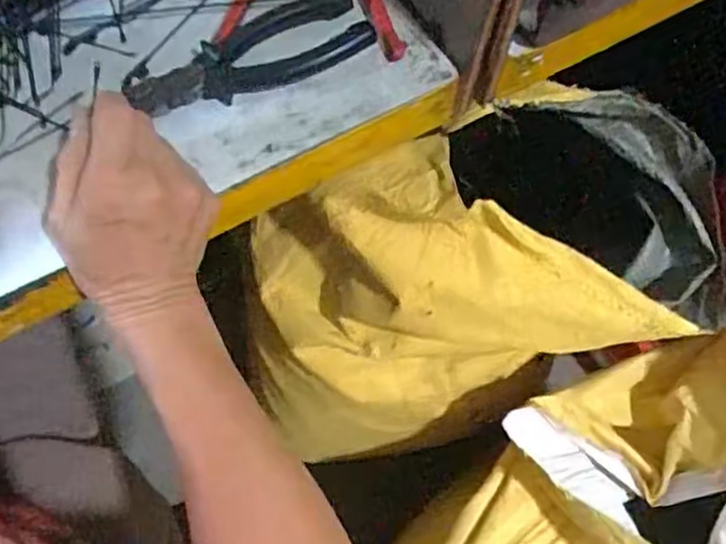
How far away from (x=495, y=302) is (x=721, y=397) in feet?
0.701

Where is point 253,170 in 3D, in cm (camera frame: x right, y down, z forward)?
(-6.2, -5.8, 38.8)

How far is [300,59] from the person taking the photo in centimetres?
40.8

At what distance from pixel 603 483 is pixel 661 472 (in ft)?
0.162

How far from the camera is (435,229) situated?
1.742 ft

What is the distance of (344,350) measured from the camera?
661 mm

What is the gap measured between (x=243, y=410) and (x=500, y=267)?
0.262 meters

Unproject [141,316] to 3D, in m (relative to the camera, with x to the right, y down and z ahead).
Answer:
(-0.113, 0.022, 0.350)

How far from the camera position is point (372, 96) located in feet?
1.360

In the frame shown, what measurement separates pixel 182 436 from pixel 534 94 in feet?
1.259

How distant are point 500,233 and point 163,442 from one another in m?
0.738

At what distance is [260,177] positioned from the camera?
1.280ft

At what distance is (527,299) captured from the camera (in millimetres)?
535

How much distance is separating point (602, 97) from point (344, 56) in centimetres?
25.4

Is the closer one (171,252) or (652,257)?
(171,252)

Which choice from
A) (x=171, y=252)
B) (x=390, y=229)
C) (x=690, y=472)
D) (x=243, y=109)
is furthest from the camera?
(x=690, y=472)

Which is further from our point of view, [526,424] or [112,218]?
[526,424]

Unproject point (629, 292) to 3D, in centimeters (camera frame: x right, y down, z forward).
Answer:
(20.7, 1.6, 55.2)

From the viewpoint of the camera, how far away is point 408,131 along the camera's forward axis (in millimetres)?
435

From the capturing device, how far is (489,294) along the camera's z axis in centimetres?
53.4

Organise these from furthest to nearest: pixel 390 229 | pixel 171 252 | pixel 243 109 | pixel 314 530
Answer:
pixel 390 229 > pixel 243 109 > pixel 171 252 > pixel 314 530

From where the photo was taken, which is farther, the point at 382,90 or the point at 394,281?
the point at 394,281

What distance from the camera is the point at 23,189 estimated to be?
0.372 m
